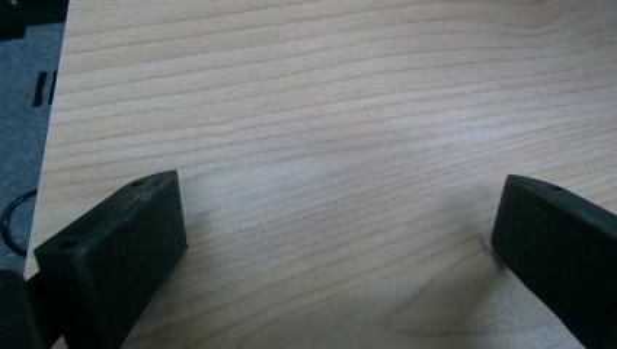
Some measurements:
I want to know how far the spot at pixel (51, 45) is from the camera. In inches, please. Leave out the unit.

35.4

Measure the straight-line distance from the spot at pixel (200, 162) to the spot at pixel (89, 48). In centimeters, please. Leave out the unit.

7.6

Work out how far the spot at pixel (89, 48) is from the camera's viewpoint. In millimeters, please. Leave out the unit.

131

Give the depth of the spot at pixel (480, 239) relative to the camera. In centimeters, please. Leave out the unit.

9.9

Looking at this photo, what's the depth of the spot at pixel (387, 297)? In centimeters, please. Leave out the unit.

9.2

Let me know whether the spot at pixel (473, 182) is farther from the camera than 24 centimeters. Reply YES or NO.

NO

